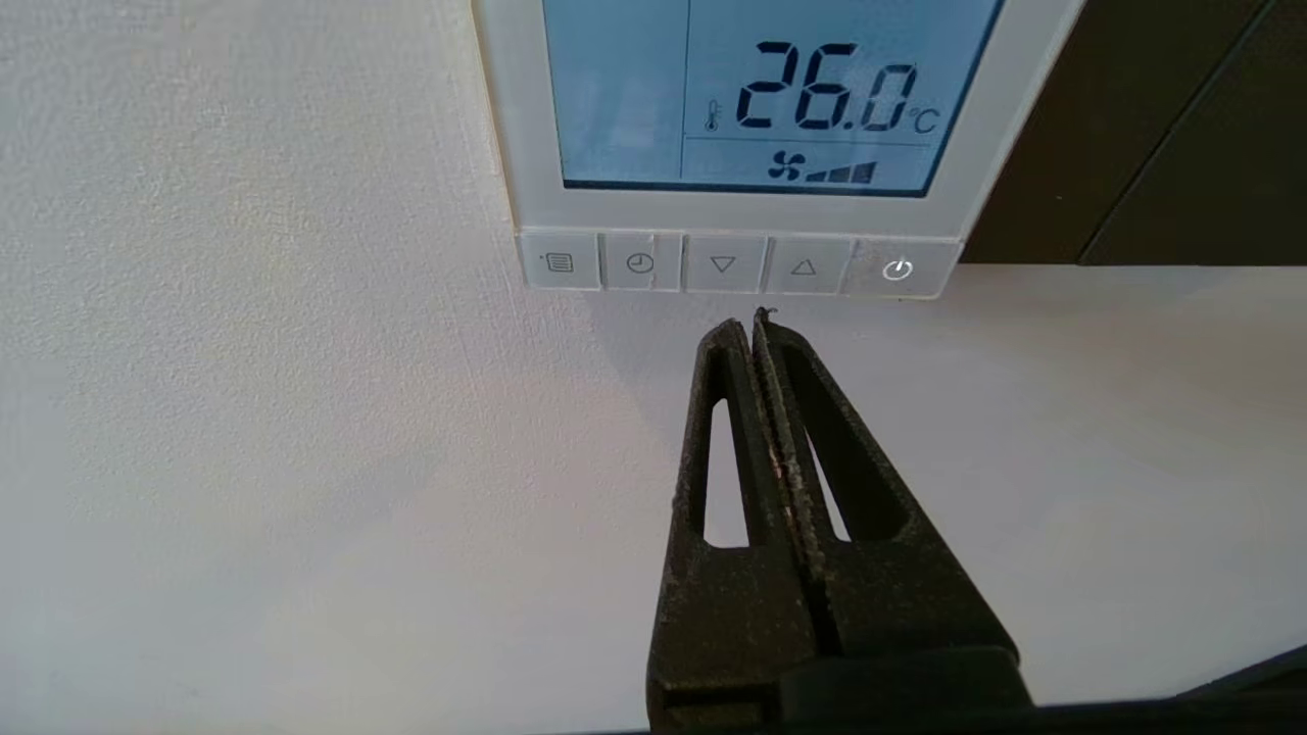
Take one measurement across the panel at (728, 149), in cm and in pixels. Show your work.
Real size ≈ 8.5 cm
Endpoints: (498, 149), (1011, 149)
Size in the image = 1011 - 498 = 513 px
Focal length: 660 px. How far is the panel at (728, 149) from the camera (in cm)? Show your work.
Distance = focal length · real size / size in the image = 660 · 8.5 / 513 = 10.9 cm
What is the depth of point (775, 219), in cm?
12.1
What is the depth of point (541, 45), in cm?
9.6
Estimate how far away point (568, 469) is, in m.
0.23
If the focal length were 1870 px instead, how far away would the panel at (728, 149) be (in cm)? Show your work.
Distance = focal length · real size / size in the image = 1870 · 8.5 / 513 = 31.0 cm
